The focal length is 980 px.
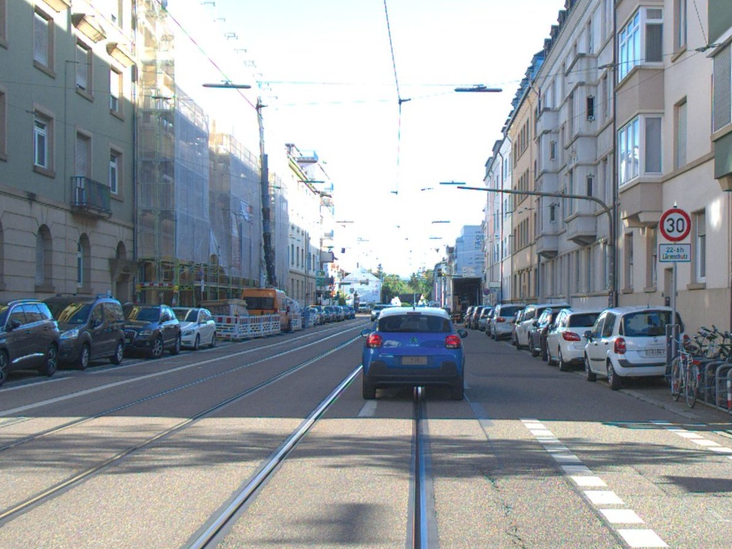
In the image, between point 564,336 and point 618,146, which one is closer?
point 564,336

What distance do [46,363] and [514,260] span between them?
58.4 metres

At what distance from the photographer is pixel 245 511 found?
292 inches

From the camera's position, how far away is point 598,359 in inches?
812

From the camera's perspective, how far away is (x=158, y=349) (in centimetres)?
3121

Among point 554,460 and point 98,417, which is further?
point 98,417

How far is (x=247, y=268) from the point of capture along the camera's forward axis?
6021 cm

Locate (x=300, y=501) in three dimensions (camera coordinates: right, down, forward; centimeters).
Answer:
(-51, 168, 763)

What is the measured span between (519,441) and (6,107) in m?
23.9

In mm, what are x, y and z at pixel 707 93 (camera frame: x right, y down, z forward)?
(9217, -4674, 26050)

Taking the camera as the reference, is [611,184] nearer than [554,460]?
No

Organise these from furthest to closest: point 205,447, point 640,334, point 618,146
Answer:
point 618,146 > point 640,334 > point 205,447

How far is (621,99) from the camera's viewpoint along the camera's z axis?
33.3 meters

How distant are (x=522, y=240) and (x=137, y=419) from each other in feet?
201

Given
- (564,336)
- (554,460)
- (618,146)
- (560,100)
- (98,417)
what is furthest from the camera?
(560,100)

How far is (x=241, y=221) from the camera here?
191 ft

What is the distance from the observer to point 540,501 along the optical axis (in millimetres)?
7557

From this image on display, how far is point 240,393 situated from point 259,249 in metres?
48.0

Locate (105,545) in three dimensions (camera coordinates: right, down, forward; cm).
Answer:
(-168, 167, 643)

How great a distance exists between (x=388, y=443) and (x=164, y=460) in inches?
97.7

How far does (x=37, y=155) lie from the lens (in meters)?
33.0

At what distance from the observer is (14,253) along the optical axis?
1202 inches

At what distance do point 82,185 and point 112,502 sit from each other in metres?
31.2
